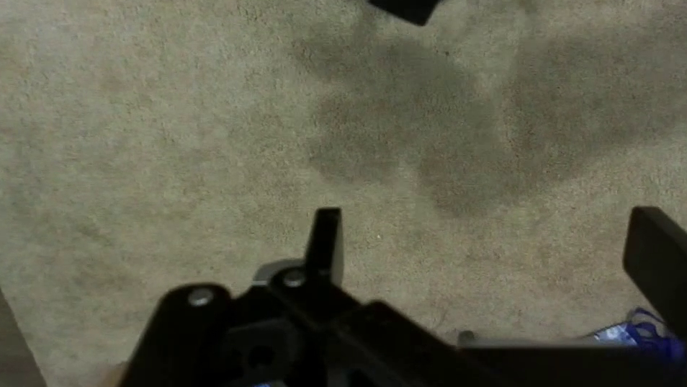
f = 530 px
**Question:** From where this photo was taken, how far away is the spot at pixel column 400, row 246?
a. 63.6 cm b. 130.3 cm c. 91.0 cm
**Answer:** b

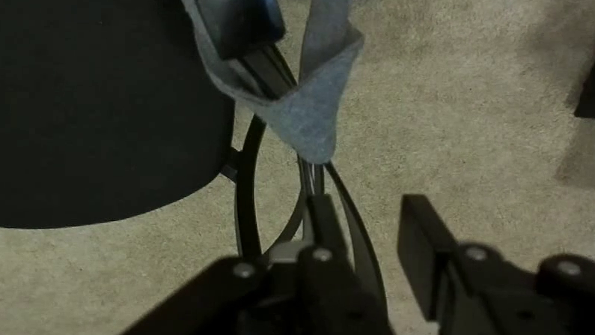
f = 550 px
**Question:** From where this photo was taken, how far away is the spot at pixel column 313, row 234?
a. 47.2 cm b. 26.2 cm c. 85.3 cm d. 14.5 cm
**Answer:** d

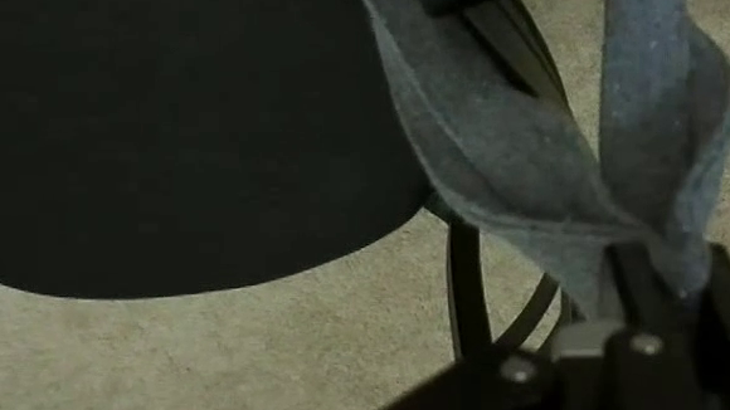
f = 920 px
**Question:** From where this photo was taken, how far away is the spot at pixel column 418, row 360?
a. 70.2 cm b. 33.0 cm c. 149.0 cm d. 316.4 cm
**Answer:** c

